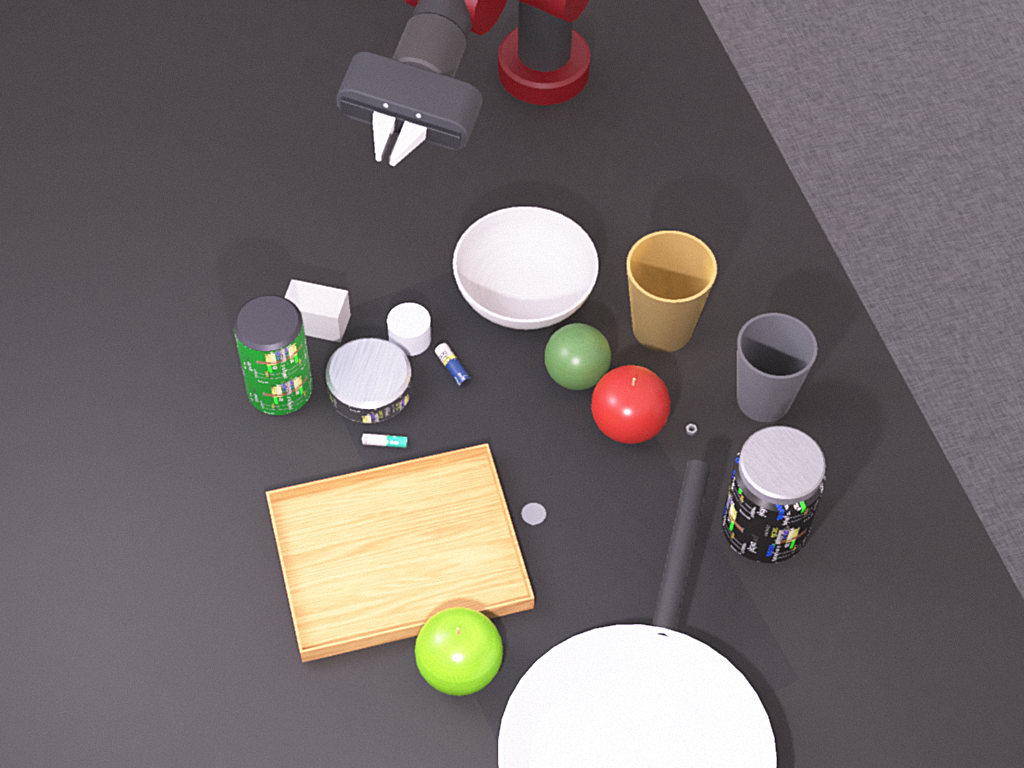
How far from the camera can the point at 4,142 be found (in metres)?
1.92

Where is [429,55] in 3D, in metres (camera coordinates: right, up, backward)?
(-0.082, 0.328, -1.715)

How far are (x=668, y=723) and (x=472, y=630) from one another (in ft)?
0.65

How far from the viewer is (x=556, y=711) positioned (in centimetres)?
154.9

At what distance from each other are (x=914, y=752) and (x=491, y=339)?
1.927 feet

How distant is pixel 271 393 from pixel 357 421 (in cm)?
9.2

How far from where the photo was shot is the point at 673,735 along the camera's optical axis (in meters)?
1.54

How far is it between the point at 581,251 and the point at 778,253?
0.22 metres

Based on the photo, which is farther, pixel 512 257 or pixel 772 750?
pixel 512 257

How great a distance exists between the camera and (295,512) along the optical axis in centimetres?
166.0

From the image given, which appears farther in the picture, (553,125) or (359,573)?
(553,125)

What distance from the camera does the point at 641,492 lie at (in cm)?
168.1

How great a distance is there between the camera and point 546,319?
5.676 feet

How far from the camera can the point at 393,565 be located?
163.0 centimetres

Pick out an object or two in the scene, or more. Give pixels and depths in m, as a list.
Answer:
- ball (577,356): 1.694 m
- cup (670,278): 1.773 m

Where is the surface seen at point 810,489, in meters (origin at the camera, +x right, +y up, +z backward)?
(0.268, -0.095, -1.541)

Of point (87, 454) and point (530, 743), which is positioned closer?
point (530, 743)

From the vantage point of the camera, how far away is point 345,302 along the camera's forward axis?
1758mm
